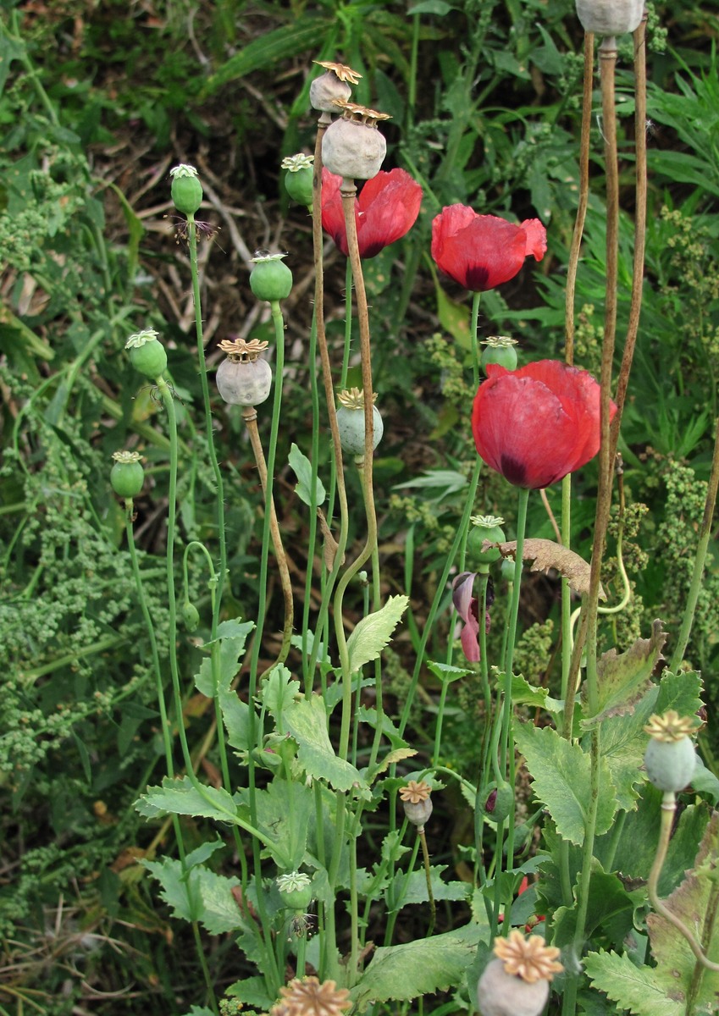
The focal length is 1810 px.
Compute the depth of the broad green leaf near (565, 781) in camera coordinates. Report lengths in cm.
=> 115 cm from the camera.
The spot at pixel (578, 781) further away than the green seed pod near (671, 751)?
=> Yes.
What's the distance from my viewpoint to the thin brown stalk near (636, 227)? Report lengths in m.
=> That's 0.98 m.
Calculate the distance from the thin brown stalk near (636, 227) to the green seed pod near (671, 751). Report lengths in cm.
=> Close to 28 cm.
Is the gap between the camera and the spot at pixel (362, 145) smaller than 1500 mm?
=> Yes.
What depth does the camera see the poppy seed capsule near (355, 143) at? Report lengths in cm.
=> I'd say 99 cm.
